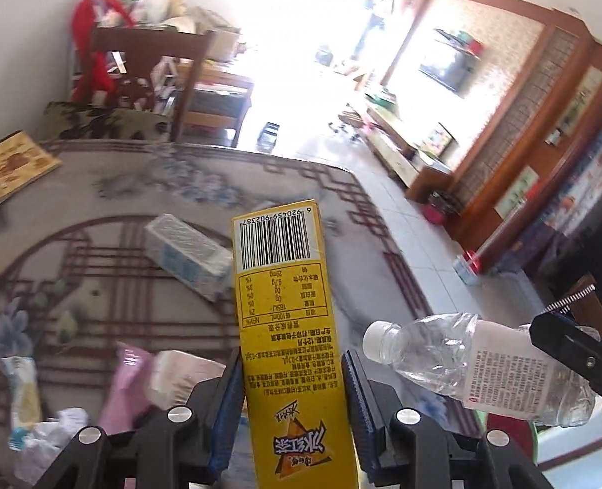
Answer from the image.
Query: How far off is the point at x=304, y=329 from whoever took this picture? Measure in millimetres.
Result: 100 mm or so.
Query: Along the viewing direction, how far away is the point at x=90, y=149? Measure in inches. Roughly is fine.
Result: I'd say 19 in.
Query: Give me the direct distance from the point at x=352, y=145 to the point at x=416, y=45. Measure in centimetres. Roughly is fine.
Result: Close to 170 cm.
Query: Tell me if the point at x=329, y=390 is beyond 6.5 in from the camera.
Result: Nope.
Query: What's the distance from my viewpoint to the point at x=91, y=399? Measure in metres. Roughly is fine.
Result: Somewhere near 0.21 m.
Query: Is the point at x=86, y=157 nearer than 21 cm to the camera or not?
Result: Nope.
